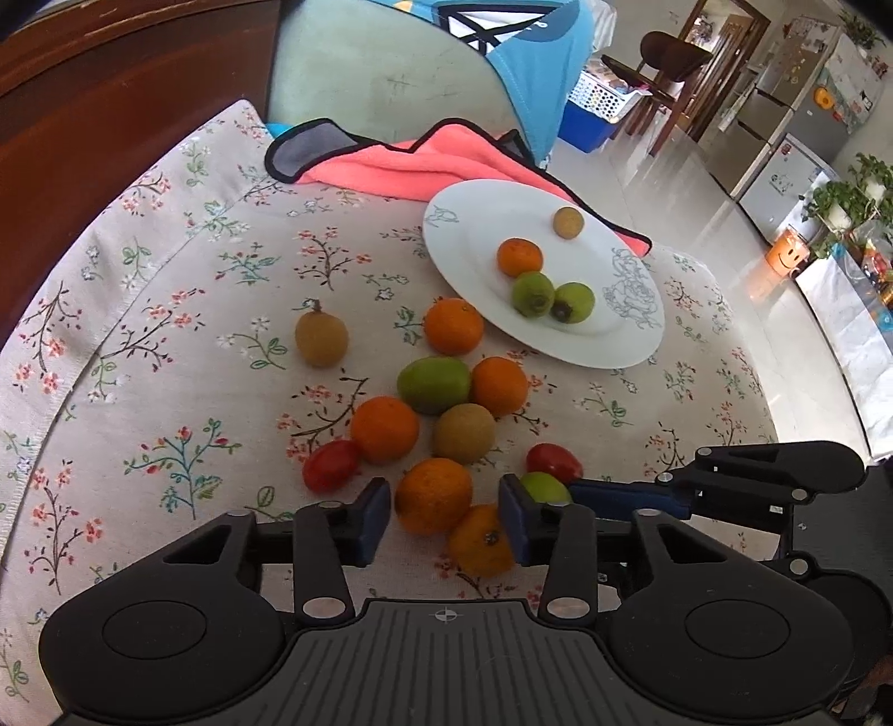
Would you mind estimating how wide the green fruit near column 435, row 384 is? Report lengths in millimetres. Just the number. 35
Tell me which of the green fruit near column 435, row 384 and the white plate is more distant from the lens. white plate
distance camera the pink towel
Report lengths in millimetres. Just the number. 307
